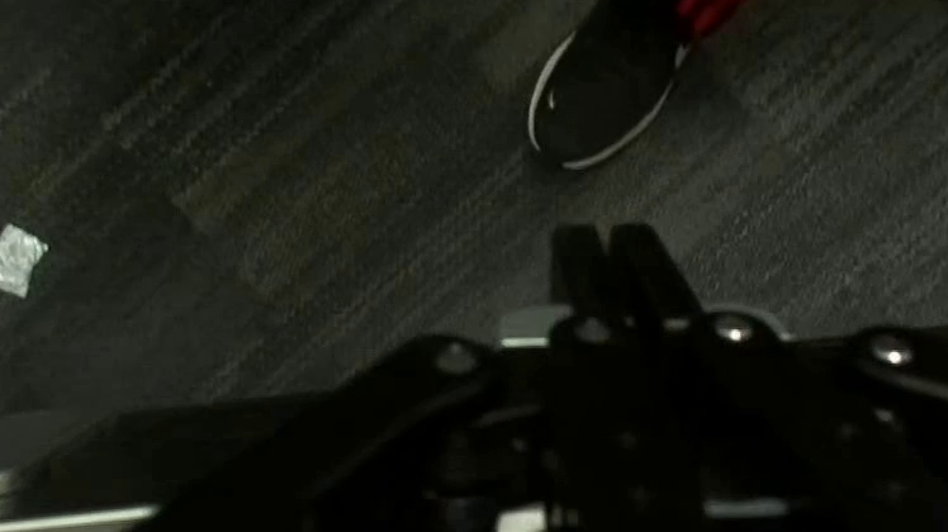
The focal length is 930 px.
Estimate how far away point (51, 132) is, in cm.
100.8
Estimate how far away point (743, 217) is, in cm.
103.1
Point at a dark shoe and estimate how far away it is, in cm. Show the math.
Position in the image: (603, 86)
Edge pixels: (558, 48), (650, 122)
Apparent span = √((650 − 558)² + (122 − 48)²) = 118 px
Actual span ≈ 12.6 cm
Distance from the camera = focal length × actual span / apparent span = 930 × 12.6 / 118 = 99.3 cm
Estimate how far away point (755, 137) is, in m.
1.02
